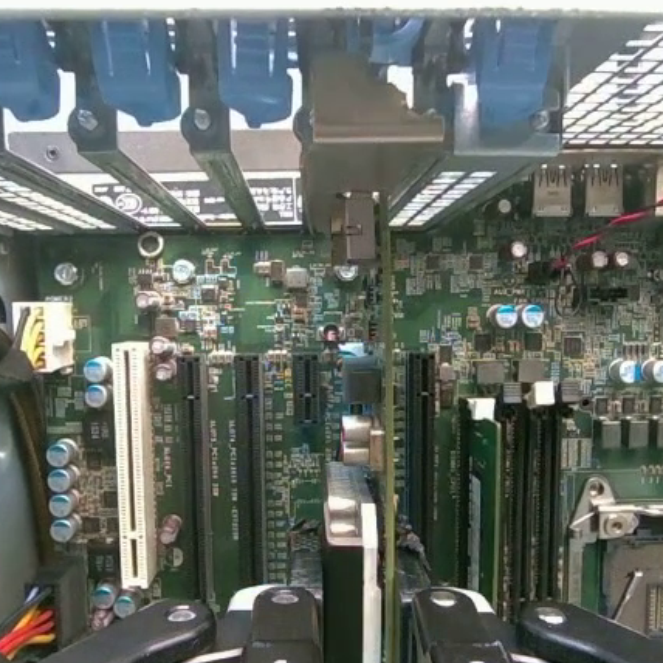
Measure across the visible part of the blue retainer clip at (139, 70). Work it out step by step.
Real span ≈ 1.2 cm
Opposite edges: (98, 79), (172, 63)
Span in pixels = √((172 - 98)² + (79 - 63)²) = 76 px
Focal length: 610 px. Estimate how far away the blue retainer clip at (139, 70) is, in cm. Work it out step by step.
Depth = focal length × real span / span in pixels = 610 × 1.2 / 76 = 9.6 cm
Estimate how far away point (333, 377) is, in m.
0.222
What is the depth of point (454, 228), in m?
0.219
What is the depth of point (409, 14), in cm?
7.1
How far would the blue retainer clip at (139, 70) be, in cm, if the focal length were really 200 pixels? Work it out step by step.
Depth = focal length × real span / span in pixels = 200 × 1.2 / 76 = 3.2 cm
